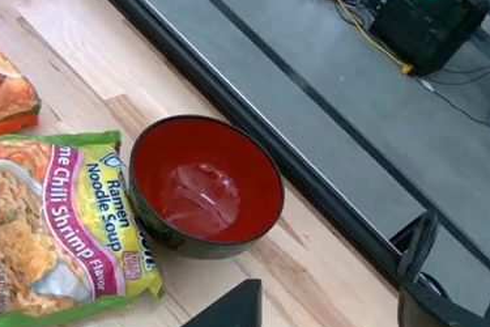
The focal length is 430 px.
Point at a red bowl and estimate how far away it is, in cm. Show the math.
Pixel: (205, 186)
Edges: (128, 187), (282, 187)
Apparent size = 282 - 128 = 154 px
Physical size ~ 11.6 cm
Depth = focal length * physical size / apparent size = 430 * 11.6 / 154 = 32.4 cm
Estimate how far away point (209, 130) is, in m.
0.341
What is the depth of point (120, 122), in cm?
38.4
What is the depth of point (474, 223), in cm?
215.1
